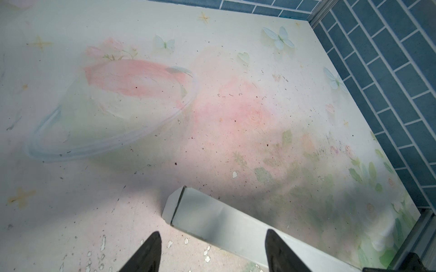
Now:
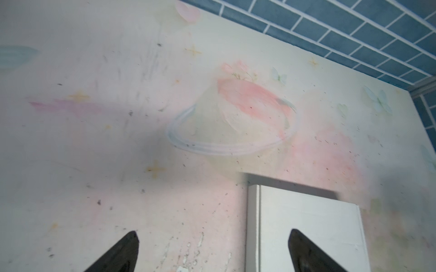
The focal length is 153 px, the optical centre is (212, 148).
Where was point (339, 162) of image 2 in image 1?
[247, 110]
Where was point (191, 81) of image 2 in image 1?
[45, 81]
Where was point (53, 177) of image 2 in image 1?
out of view
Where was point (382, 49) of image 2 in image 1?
out of view
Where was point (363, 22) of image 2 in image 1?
out of view
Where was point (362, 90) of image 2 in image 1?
[262, 32]
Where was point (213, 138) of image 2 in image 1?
[93, 136]
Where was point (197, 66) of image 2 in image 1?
[49, 60]
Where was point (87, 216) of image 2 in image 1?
out of view
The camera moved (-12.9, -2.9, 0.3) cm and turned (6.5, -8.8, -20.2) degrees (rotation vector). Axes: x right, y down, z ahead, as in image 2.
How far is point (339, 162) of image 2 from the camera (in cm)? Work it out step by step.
Same point in image 1: (247, 110)
Lens distortion: small
Without the rotation = (247, 110) rotated by (-6.5, 8.8, 20.2) degrees = (280, 145)
Shift in x = 280 - 339 = -59 px
Pixels from centre = 280 - 212 = 68 px
Depth = (focal length · move right - pixels from centre · move ahead) / shift = (153 · (-12.9) - 68 · 0.3) / (-59) = (-1973.7 - 20.4) / (-59) = -1994.1 / (-59) = 33.8 cm
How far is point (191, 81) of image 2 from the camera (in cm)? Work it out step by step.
Same point in image 1: (45, 81)
Lens distortion: small, but non-square pixels can throw off triangulation
Estimated depth ≈ 27.1 cm
